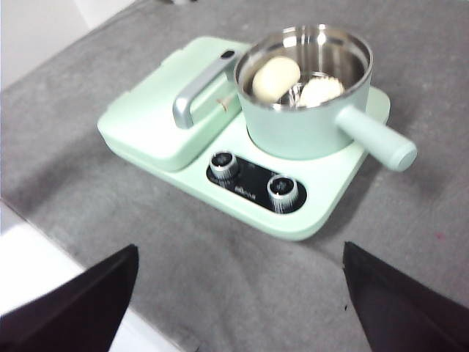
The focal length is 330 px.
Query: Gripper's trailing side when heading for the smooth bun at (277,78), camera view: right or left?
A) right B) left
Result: B
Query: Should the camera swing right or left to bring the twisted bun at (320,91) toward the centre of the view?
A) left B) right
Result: B
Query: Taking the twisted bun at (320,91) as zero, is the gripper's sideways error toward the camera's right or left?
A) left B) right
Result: A
